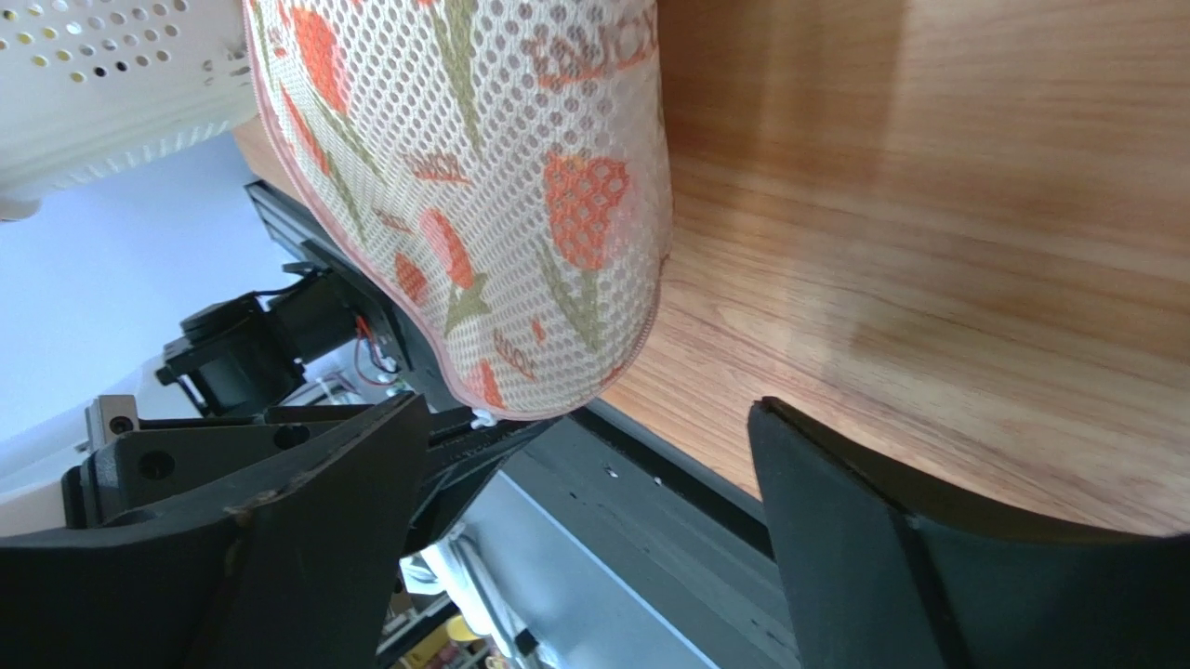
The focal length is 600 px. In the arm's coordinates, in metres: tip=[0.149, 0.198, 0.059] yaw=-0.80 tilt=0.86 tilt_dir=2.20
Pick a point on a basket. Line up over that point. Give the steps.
Basket: pixel (125, 72)
Spot straight below the gripper: (715, 312)
Gap right in the image ≈ -0.337 m
Gap up in the image ≈ -0.004 m
Image right, in the arm's axes = (cos(yaw), sin(yaw)) = (cos(-0.80), sin(-0.80)) = (0.697, -0.717)
Image up, in the arm's axes = (-sin(yaw), cos(yaw)) = (0.717, 0.697)
Move = gap right × image right + gap up × image up = -0.337 × (0.697, -0.717) + (-0.004) × (0.717, 0.697) = (-0.238, 0.239) m
Goal = tip + move = (0.149, 0.198) + (-0.238, 0.239) = (-0.089, 0.437) m
Distance to move = √((-0.238)² + 0.239²) = 0.337 m
Lined up before moving (within 0.02 m)? 0.337 ≥ 0.02, so no
